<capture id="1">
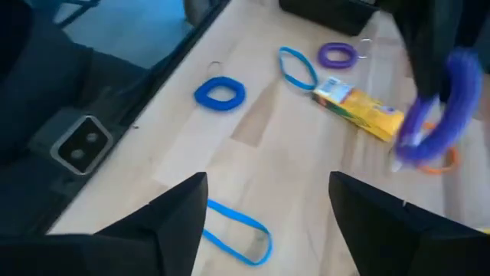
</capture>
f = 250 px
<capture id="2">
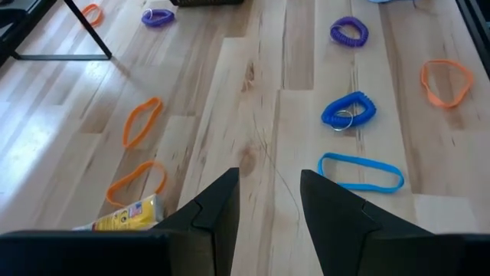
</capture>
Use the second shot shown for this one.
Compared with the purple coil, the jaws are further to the left in the image.
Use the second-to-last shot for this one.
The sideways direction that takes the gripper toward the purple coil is right.
